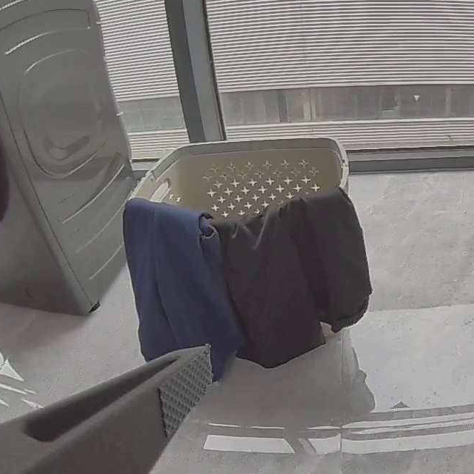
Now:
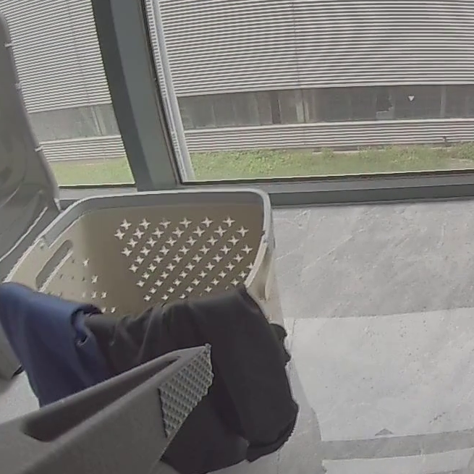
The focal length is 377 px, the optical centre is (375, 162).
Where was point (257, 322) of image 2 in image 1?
[351, 213]
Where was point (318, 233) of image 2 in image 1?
[355, 194]
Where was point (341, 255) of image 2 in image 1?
[377, 210]
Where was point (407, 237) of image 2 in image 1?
[431, 197]
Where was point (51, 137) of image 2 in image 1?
hidden
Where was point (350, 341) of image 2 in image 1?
[392, 271]
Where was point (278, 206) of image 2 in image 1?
hidden
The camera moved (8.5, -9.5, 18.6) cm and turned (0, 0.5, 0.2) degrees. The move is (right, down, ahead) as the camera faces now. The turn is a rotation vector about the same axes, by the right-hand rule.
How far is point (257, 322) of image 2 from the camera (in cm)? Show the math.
Match in image 1: (351, 213)
Lens distortion: too large to triangulate
Depth ≈ 37.5 cm
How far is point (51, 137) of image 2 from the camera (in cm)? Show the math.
Match in image 1: hidden, so can't triangulate
Depth ≈ 106.1 cm
